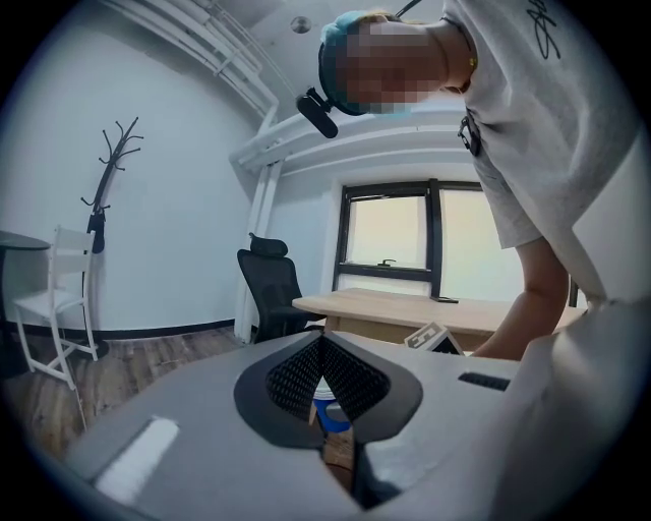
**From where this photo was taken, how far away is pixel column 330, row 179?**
1.404 m

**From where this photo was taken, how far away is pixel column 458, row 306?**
0.538 m

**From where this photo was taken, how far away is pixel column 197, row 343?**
1.085 m

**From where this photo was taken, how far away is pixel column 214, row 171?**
1.323 m

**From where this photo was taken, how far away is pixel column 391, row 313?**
0.417 m

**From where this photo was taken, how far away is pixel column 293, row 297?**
1.050 m

